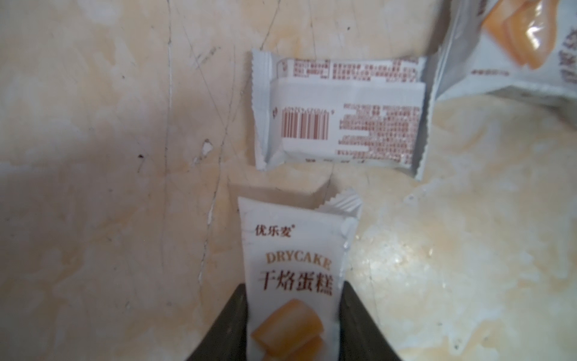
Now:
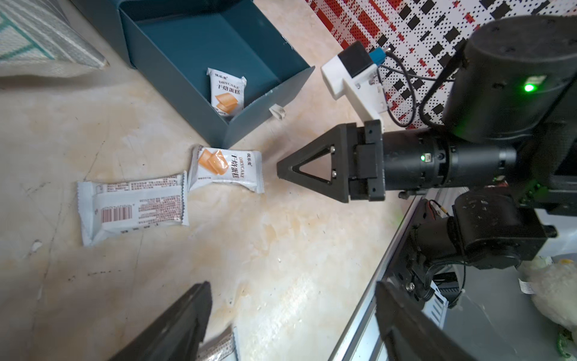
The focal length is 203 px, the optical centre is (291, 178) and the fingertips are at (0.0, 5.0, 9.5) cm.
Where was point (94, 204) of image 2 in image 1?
[273, 98]
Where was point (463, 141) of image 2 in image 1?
out of view
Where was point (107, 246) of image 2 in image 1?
[283, 175]
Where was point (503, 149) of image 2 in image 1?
out of view
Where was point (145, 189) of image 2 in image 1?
[356, 81]
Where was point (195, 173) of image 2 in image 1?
[464, 56]
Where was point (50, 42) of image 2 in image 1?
out of view
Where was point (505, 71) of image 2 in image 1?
out of view
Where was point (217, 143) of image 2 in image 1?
out of view
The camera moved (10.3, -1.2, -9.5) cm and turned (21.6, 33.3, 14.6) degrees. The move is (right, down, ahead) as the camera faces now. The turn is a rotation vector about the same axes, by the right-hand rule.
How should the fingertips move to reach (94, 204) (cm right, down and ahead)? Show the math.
In image 1: (273, 98)
Lens distortion: small
With the camera's turn undone = (273, 98) rotated by (-21.6, -33.3, -14.6) degrees = (122, 195)
Disparity in x = 122 - 94 = 28 px
Pixels from centre = 122 - 291 = -169 px
Depth = (focal length · move right - pixels from centre · move ahead) / disparity = (203 · 10.3 - (-169) · (-9.5)) / 28 = (2090.9 - 1605.5) / 28 = 485.4 / 28 = 17.3 cm
Right of the camera = (x - centre x) · depth / focal length = (94 - 291) · 17.3 / 203 = -16.8 cm
Down from the camera = (y - centre y) · depth / focal length = (204 - 178) · 17.3 / 203 = 2.2 cm
From the fingertips = (right, down, depth) - fingertips = (-16.8, 2.2, 17.3) - (0.0, 5.0, 9.5) = (-16.8, -2.8, 7.8) cm
Would the fingertips close on that exact spot? no
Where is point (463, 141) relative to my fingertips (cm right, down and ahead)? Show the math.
In image 1: out of view, so can't triangulate
Depth by eye ≈ 17.1 cm
Right of the camera ≈ 14.5 cm
Down from the camera ≈ -2.9 cm
From the fingertips = (right, down, depth) - fingertips = (14.5, -2.9, 17.1) - (0.0, 5.0, 9.5) = (14.5, -7.9, 7.6) cm
Would the fingertips close on that exact spot? no
